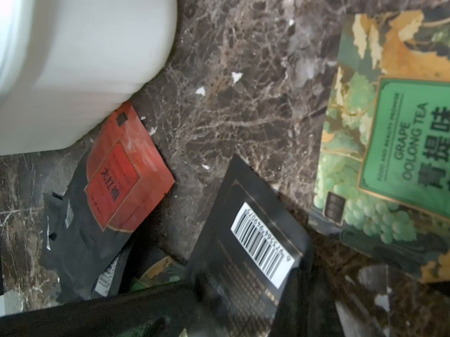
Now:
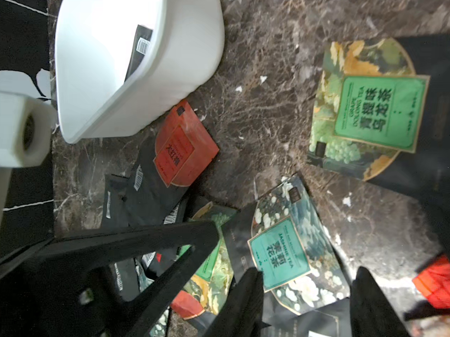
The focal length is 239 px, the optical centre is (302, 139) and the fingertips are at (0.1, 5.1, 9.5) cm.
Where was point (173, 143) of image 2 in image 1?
[111, 167]
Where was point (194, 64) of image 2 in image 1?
[127, 53]
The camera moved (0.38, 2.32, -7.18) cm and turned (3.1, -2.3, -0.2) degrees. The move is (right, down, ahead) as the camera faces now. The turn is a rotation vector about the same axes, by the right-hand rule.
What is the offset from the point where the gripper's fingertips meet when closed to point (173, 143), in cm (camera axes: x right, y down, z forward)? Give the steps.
Same point in image 1: (111, 167)
Lens distortion: small
Corrected for the turn = (111, 167) rotated by (-3.1, 2.3, 0.2) degrees = (125, 179)
Parallax in x = 125 − 173 = -48 px
Pixels from centre = 125 − 302 = -177 px
Depth = (focal length × move right − pixels from centre × move ahead) ÷ parallax = (239 × 0.38 − (-177) × (-7.18)) ÷ (-48) = (90.82 − 1270.86) ÷ (-48) = -1180.04 ÷ (-48) = 24.6 cm
Right of the camera = (x − centre x) × depth ÷ focal length = (173 − 302) × 24.6 ÷ 239 = -13.3 cm
Down from the camera = (y − centre y) × depth ÷ focal length = (143 − 139) × 24.6 ÷ 239 = 0.4 cm
From the fingertips = (right, down, depth) − fingertips = (-13.3, 0.4, 24.6) − (0.1, 5.1, 9.5) = (-13.4, -4.7, 15.1) cm
Would the fingertips close on that exact spot? no
